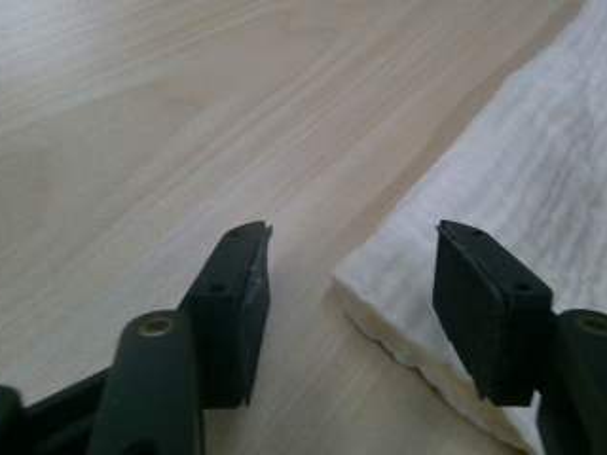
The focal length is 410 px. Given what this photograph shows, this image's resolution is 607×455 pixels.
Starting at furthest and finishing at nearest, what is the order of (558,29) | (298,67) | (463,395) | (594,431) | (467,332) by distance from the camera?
1. (558,29)
2. (298,67)
3. (463,395)
4. (467,332)
5. (594,431)

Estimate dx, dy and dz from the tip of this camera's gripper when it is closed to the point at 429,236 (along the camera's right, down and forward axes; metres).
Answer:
(0.027, -0.005, 0.015)

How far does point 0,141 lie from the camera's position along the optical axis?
130 millimetres

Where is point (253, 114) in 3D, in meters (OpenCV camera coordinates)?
(-0.019, -0.043, 0.158)

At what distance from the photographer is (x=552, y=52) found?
7.45 inches

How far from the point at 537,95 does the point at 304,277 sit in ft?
0.424

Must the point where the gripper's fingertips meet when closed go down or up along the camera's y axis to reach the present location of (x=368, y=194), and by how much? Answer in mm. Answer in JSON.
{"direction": "up", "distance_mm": 20}

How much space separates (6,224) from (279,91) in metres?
0.104

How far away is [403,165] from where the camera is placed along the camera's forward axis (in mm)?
163

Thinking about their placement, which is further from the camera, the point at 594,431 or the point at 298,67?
the point at 298,67

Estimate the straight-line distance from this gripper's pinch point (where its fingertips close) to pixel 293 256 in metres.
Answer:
0.026

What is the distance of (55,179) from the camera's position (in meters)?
0.129

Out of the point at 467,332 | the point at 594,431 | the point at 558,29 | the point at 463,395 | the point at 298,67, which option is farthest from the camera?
the point at 558,29

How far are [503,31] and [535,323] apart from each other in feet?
0.708

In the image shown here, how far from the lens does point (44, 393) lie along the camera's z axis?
10.2cm

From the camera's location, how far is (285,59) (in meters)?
0.176

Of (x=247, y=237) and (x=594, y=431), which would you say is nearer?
(x=594, y=431)

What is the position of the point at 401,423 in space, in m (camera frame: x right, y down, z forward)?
(0.028, 0.056, 0.117)

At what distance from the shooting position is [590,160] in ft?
0.574

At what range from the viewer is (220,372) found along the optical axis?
0.239 ft

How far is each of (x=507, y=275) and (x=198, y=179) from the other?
10.1 cm

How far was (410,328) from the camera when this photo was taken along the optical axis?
9.9 cm

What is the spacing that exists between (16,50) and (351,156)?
12.6 centimetres

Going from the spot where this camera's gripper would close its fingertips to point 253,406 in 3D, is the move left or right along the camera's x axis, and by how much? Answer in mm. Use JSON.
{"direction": "left", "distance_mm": 26}

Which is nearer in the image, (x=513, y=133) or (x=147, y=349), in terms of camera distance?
(x=147, y=349)

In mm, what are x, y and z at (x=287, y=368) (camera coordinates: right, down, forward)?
(-5, 40, 117)
